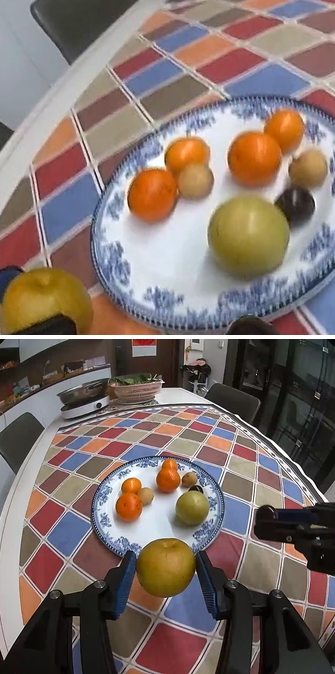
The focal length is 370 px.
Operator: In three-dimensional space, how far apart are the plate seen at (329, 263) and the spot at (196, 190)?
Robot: 113 mm
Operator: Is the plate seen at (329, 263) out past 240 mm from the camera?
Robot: no
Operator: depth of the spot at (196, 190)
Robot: 269 mm
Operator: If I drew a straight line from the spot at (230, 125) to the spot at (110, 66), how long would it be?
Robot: 315 mm
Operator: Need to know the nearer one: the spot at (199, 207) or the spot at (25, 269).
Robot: the spot at (199, 207)
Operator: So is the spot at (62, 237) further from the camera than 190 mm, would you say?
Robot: yes
